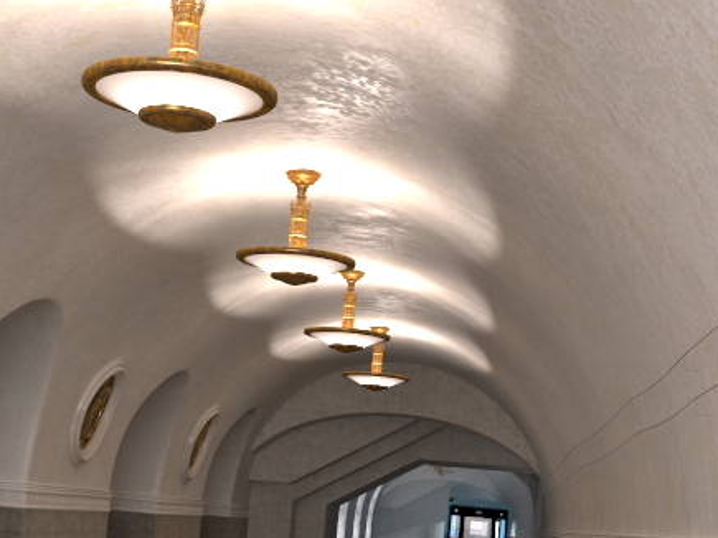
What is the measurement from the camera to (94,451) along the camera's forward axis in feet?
52.4

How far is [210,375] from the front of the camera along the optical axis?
789 inches

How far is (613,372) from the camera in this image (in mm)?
11233

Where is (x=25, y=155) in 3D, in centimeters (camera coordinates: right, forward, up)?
(-230, 1005, 78)

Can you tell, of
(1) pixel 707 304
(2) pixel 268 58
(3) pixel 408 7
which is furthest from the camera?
(2) pixel 268 58

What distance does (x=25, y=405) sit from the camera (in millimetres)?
14021

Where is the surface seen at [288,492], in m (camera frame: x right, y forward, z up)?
(-1.36, 27.90, -4.30)

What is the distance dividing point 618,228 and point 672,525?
7.01ft

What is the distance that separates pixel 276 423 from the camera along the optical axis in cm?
2650

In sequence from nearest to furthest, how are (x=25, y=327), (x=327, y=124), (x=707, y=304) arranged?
(x=707, y=304) < (x=327, y=124) < (x=25, y=327)

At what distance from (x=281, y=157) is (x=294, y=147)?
34 centimetres

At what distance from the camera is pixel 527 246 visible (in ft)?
37.4

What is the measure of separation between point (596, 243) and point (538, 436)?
45.2ft

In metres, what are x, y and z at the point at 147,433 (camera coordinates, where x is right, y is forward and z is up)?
(-2.91, 19.90, -2.26)

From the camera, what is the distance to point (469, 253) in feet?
44.7

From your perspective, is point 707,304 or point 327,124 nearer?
point 707,304

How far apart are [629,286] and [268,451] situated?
19032 millimetres

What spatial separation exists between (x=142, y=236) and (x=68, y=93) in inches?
150

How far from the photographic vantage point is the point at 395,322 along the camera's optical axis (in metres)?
21.2

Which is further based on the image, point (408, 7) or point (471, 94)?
point (471, 94)

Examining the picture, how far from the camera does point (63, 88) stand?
9.34 m

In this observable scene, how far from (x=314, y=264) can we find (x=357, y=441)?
15568 millimetres

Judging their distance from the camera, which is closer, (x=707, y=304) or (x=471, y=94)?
(x=707, y=304)
